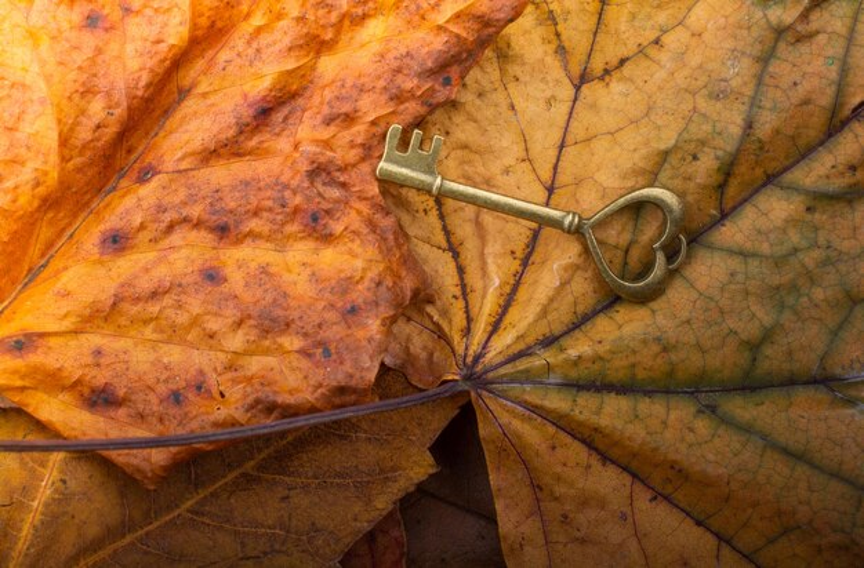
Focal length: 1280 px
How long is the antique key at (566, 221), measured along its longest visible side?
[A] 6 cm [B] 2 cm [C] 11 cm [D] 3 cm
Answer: A
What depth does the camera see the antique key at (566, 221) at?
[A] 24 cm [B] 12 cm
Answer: A
